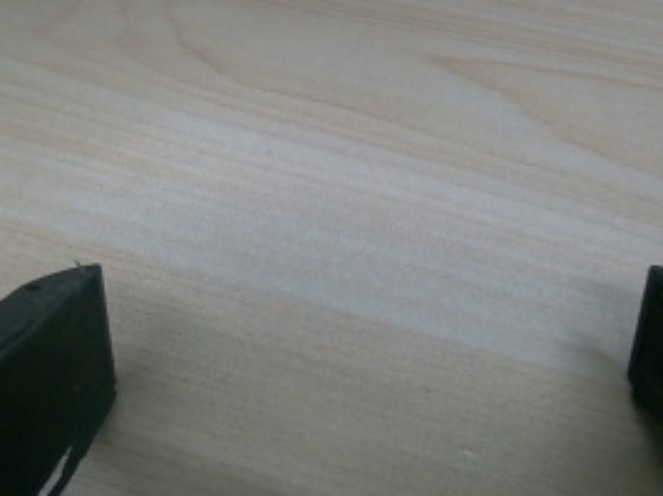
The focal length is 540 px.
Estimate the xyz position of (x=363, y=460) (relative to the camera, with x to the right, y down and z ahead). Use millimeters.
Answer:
(5, 36, 91)

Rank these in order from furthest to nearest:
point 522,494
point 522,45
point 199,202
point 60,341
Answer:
point 522,45
point 199,202
point 522,494
point 60,341

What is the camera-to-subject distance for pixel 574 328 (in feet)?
0.334

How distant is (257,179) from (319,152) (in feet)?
0.050

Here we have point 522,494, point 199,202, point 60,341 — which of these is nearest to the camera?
point 60,341

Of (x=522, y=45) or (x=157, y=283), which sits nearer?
(x=157, y=283)

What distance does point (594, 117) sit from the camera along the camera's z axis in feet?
0.409

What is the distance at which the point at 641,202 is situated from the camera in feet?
0.376

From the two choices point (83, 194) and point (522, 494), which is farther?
point (83, 194)

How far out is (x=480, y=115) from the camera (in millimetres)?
125

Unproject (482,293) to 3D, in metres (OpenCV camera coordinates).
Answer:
(0.029, 0.009, 0.105)

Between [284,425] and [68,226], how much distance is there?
6.1 centimetres

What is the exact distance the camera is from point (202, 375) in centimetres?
9.7

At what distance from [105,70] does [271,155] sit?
0.161 feet

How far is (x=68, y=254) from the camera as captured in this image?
10.8 cm

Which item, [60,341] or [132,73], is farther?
[132,73]

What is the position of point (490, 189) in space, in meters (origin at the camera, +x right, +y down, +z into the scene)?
(0.034, -0.012, 0.116)

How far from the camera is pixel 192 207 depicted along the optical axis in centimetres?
11.3

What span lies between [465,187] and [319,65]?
0.047 metres

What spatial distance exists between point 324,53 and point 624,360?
0.311 feet

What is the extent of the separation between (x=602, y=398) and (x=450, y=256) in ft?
0.121

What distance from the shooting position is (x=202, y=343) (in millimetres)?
100

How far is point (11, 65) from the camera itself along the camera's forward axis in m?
0.131
